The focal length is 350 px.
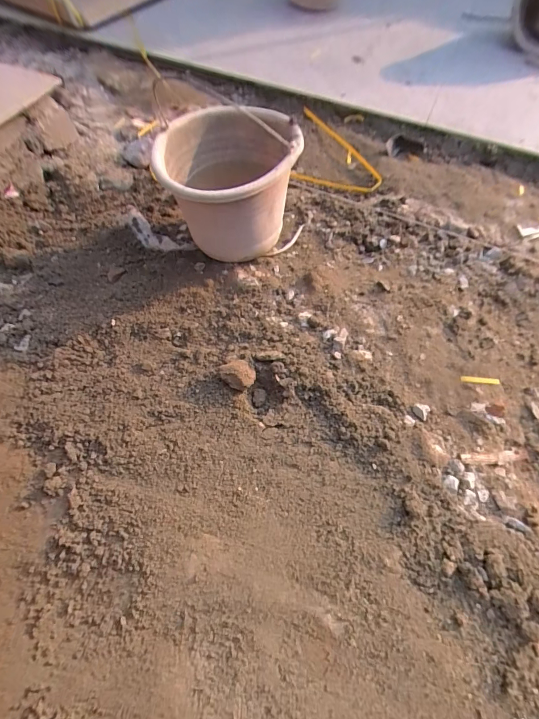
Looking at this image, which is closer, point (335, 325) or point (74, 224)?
point (335, 325)

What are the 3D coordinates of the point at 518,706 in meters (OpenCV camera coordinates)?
(0.297, 0.413, 0.412)

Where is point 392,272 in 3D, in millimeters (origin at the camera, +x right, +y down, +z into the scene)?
(267, -190, 754)

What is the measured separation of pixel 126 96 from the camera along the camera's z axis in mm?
1046

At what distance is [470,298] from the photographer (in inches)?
28.18

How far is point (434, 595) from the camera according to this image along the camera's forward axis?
463 millimetres

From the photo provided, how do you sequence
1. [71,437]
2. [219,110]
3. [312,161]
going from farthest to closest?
[312,161] → [219,110] → [71,437]

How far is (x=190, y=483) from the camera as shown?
528 mm

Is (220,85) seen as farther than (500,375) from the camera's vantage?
Yes

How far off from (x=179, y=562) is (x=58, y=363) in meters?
0.41

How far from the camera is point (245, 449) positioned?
55.5 cm

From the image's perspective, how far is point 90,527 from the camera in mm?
495

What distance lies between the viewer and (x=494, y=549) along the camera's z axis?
485 millimetres

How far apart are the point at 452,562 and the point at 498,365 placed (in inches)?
14.25

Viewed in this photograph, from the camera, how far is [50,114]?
0.80 meters

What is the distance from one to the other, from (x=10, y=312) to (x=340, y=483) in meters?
0.69

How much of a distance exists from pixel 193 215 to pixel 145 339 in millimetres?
245

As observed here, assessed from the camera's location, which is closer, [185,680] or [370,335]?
[185,680]

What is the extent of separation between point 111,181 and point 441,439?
3.097 feet

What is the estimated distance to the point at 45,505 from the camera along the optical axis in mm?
515

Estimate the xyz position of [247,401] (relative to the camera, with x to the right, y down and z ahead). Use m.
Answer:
(-0.038, 0.072, 0.598)

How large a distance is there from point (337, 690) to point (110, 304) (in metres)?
0.71

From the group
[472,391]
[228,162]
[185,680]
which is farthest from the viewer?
[228,162]
